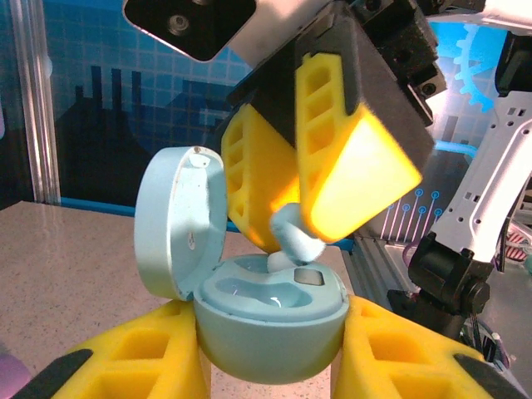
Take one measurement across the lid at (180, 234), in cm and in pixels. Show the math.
True span ≈ 3.6 cm
Edges: (180, 147), (180, 299)
Apparent span = 299 − 147 = 152 px
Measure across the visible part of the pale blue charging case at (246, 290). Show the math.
True span ≈ 5.7 cm
Edges: (141, 184), (323, 368)
Apparent span = √((323 − 141)² + (368 − 184)²) = 259 px
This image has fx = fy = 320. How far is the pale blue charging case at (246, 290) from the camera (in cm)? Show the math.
Distance from the camera = focal length × true span / apparent span = 320 × 5.7 / 259 = 7.0 cm
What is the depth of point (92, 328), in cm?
39.8
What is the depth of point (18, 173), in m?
0.684
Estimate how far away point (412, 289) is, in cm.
56.3
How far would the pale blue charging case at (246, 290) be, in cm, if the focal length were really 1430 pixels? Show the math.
Distance from the camera = focal length × true span / apparent span = 1430 × 5.7 / 259 = 31.5 cm
